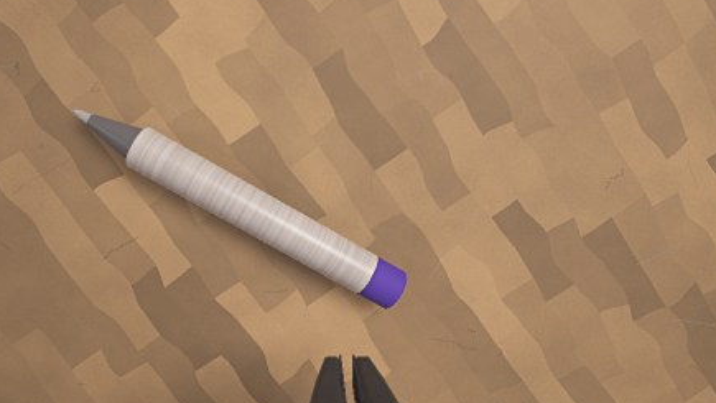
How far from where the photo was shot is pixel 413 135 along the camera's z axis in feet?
0.68

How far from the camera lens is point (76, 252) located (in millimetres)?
198

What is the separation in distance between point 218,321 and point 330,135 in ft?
0.30

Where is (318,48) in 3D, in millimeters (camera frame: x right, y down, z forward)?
(-16, -60, 199)

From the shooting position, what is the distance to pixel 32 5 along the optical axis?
183 mm

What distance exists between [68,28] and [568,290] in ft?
0.76

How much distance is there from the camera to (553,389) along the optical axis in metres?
0.23

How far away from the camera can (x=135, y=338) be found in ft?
0.68

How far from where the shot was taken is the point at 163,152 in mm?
181

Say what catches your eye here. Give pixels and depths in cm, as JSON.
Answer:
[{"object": "marker", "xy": [251, 209], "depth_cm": 18.7}]

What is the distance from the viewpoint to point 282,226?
0.19m

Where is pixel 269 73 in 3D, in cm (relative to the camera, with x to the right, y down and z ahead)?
(-3.6, -5.1, 19.8)

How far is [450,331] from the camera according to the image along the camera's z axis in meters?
0.22
